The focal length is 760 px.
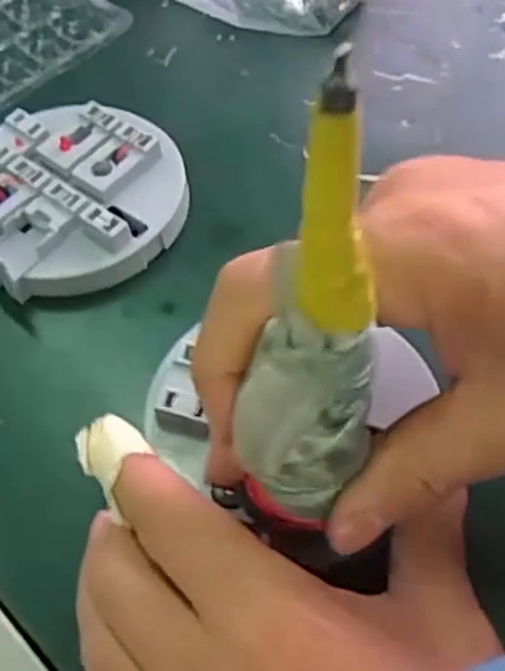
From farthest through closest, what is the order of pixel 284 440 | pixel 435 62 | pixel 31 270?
pixel 435 62, pixel 31 270, pixel 284 440

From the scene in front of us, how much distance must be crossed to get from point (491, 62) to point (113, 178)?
8.06 inches

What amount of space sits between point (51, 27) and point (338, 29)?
0.16 meters

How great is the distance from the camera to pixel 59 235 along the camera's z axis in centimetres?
31.1

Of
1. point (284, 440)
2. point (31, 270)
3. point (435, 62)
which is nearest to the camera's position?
point (284, 440)

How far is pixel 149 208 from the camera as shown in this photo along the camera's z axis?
0.32 meters

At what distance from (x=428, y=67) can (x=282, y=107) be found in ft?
0.25

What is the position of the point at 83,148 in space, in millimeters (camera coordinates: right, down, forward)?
(-76, -85, 336)

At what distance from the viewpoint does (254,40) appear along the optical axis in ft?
1.30

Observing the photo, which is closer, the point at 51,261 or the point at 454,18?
the point at 51,261

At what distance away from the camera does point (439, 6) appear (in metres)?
0.41

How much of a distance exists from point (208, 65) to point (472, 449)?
0.911ft

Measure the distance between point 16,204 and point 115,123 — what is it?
0.198ft

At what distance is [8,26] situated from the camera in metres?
0.42

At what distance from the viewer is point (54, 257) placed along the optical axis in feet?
1.01

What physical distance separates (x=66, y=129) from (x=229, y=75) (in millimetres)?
101

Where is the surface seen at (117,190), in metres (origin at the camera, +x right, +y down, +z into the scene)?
(-0.059, -0.063, 0.325)

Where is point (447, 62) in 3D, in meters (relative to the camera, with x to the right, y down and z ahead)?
(0.100, -0.140, 0.390)

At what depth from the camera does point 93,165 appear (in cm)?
33.0

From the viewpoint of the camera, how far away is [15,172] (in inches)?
12.95

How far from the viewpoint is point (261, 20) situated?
394mm

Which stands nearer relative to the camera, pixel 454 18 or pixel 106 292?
pixel 106 292
